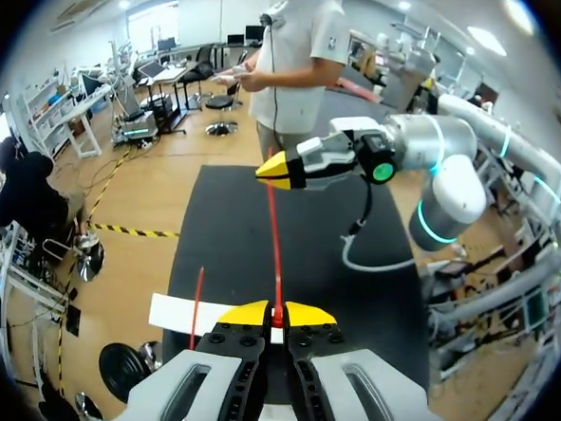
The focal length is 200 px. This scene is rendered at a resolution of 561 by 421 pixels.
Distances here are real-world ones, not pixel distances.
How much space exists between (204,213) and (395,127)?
0.501 metres

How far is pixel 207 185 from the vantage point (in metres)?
0.602

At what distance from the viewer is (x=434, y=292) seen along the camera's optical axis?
897 mm

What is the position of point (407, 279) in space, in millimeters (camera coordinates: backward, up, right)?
(-472, -196, 368)

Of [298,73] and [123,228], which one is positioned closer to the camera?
[298,73]

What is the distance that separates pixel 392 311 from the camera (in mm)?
417

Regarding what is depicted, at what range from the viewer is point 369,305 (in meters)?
0.426

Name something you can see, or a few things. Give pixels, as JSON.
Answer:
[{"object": "straight red tape", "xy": [273, 239]}]

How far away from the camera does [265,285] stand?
1.446 ft

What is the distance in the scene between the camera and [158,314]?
27.5 centimetres

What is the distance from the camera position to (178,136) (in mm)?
2047

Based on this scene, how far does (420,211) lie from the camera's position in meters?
0.287

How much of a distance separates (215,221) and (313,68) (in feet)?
1.834

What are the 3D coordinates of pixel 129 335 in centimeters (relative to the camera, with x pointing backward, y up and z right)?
(-84.0, -80.7, -99.0)

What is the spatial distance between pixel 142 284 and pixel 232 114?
2272 mm

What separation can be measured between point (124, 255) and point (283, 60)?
62.13 inches

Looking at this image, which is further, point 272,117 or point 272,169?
point 272,117

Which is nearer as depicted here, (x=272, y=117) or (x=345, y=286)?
(x=345, y=286)
